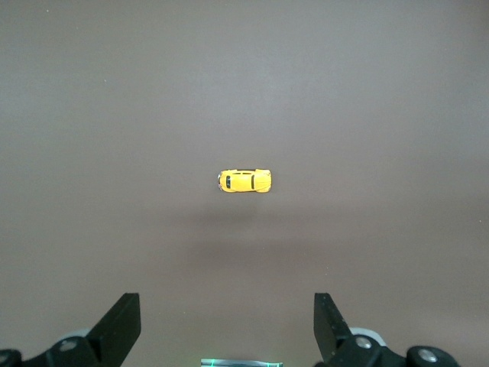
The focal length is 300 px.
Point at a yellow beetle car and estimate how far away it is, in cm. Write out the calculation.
Location: (231, 180)
Endpoints: (218, 180), (270, 180)
Span in the image = 270 − 218 = 52 px
Actual span ≈ 10.9 cm
Distance = focal length × actual span ÷ span in the image = 300 × 10.9 ÷ 52 = 62.9 cm
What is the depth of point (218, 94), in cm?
60.7
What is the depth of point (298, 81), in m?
0.599
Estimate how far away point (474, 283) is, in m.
0.656
